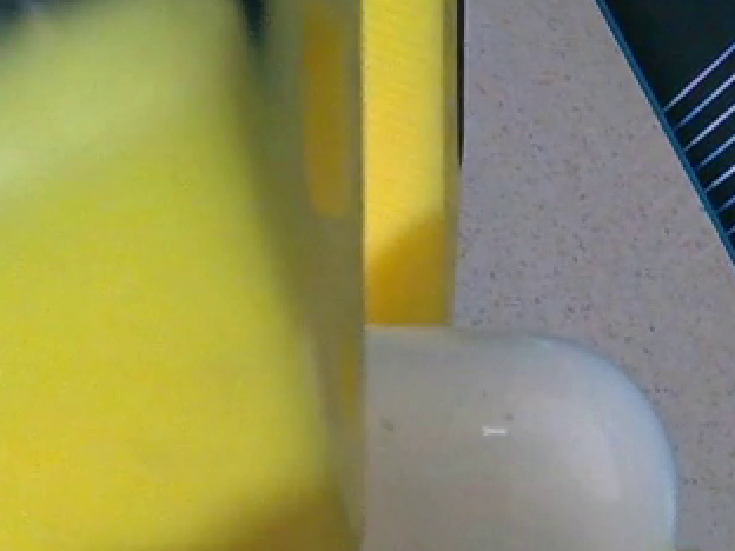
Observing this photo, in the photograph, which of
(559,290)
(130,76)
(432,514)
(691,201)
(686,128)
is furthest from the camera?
(686,128)

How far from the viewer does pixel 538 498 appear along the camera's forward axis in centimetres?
7.0

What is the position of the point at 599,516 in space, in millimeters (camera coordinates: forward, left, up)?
(70, -18, -18)

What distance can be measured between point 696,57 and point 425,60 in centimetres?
62.5

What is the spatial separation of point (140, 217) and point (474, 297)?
45.4cm

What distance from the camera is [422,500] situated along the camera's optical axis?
70 mm

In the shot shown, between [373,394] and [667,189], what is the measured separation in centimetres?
59.0

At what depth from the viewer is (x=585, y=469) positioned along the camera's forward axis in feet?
0.23

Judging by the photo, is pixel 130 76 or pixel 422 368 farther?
pixel 422 368

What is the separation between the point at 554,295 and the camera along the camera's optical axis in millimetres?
519

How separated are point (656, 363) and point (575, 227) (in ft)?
0.31

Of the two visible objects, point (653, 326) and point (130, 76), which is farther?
point (653, 326)

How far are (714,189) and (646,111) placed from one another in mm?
75

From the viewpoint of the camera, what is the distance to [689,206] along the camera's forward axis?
621 mm

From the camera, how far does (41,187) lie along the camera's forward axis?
0.134ft

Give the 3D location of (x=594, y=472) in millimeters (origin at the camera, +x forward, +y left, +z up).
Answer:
(70, -17, -15)

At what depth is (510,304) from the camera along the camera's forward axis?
0.50m

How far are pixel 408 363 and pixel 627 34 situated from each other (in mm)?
711

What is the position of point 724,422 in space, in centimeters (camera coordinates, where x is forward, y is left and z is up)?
(52.6, -20.8, -8.6)

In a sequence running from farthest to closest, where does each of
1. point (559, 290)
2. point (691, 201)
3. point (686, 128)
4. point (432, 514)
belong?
point (686, 128) → point (691, 201) → point (559, 290) → point (432, 514)

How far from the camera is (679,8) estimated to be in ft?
2.22

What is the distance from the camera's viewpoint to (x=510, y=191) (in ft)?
1.80

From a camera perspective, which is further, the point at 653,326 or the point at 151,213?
the point at 653,326
